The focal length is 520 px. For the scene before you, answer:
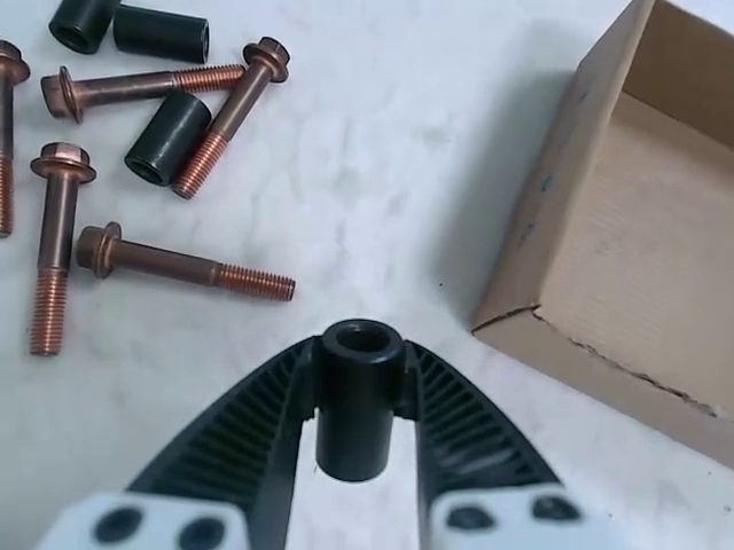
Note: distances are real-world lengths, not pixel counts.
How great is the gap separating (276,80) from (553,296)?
0.146 metres

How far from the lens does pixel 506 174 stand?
0.757 ft

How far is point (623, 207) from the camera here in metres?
0.234

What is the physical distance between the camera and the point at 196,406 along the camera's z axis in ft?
0.595

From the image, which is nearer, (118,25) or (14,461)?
(14,461)

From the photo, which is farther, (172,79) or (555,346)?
(172,79)

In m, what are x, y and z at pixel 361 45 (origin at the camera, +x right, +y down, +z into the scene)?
(-0.007, -0.105, 0.236)

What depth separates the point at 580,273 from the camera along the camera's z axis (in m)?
0.221

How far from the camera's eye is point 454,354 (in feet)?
0.666

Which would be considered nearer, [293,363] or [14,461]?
[293,363]

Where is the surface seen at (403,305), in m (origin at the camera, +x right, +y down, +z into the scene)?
(0.010, 0.012, 0.205)

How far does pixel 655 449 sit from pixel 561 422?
0.133 feet

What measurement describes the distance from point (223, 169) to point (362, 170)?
0.057 meters

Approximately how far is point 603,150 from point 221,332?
18.7 cm

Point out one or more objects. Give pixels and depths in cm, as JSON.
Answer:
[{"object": "bolts", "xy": [185, 266], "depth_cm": 18.3}]

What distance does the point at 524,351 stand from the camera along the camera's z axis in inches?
7.47

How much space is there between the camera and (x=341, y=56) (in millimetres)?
233

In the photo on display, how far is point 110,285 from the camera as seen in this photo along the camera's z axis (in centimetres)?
18.7
